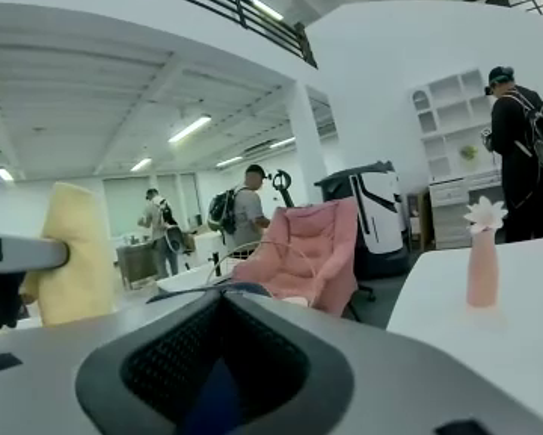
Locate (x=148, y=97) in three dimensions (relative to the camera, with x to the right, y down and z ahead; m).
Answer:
(-1.465, -1.441, 2.240)

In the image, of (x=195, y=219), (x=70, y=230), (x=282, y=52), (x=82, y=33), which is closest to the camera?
(x=70, y=230)

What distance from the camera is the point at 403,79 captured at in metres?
2.644

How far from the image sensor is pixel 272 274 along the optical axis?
1.570 metres

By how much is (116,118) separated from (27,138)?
65.34 inches

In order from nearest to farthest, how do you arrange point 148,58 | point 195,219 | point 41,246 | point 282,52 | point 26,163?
point 41,246 < point 148,58 < point 282,52 < point 26,163 < point 195,219

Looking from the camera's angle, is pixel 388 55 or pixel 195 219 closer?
pixel 388 55

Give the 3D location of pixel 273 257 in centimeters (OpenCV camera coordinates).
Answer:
(1.9, 28.2, 163.7)

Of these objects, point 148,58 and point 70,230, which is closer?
point 70,230

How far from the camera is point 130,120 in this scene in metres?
2.703

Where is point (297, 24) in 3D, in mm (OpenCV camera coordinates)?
(681, -3630, 3502)

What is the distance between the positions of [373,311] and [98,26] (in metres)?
2.912

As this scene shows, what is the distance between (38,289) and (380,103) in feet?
12.069

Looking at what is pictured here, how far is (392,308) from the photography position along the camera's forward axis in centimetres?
168.4

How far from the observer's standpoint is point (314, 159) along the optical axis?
2.833 m

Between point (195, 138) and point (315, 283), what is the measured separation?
172.79 inches

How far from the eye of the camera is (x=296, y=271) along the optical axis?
158.8 centimetres

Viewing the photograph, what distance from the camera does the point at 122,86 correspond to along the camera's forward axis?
6.709 feet

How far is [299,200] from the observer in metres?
6.188

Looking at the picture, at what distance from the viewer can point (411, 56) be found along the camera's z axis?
250.1 centimetres

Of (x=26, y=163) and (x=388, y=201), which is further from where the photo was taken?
(x=26, y=163)

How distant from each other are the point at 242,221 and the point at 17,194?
553.2 centimetres

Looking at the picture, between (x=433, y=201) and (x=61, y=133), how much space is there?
5.302 meters
